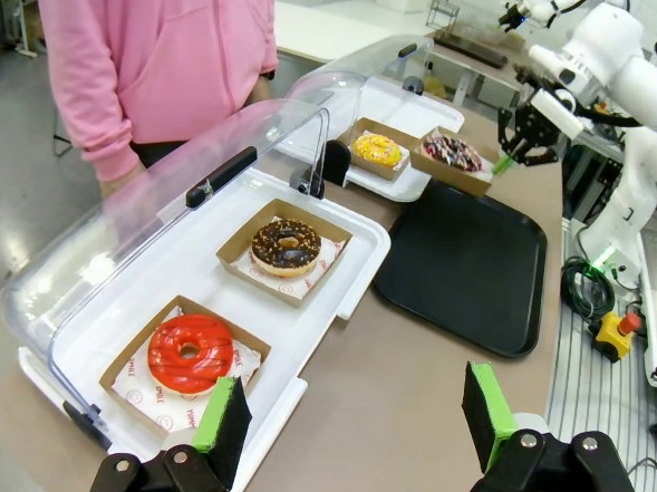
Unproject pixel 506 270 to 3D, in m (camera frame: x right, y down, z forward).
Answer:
(0.296, 0.039, 0.626)

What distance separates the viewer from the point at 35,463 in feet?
0.993

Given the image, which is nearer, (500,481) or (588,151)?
(500,481)

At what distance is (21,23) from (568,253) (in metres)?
4.657

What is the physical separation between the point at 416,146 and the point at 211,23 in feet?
1.264

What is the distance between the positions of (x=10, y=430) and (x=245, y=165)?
39.9cm

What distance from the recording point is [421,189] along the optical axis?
2.284 feet

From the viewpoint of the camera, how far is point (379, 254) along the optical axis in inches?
22.29

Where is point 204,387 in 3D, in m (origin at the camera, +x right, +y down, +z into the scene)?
(-0.127, 0.145, 0.385)

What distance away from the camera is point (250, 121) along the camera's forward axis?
0.432 metres

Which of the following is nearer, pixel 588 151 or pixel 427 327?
pixel 427 327

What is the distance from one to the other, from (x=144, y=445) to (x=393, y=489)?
0.844 ft

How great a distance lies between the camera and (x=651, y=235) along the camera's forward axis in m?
0.954

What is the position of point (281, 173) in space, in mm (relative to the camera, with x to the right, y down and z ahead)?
(-76, -118, 648)

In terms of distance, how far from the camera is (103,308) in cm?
44.9

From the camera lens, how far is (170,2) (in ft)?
1.652

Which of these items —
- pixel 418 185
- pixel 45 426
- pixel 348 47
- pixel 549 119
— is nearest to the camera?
pixel 45 426

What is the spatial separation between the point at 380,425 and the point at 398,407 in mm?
32

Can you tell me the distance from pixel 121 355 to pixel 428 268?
0.441 metres

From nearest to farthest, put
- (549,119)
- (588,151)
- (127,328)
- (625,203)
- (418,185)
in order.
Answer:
1. (127,328)
2. (549,119)
3. (418,185)
4. (625,203)
5. (588,151)

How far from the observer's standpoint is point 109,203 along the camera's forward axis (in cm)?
32.5

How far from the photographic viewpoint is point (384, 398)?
0.437 m

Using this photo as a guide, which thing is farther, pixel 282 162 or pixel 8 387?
pixel 282 162
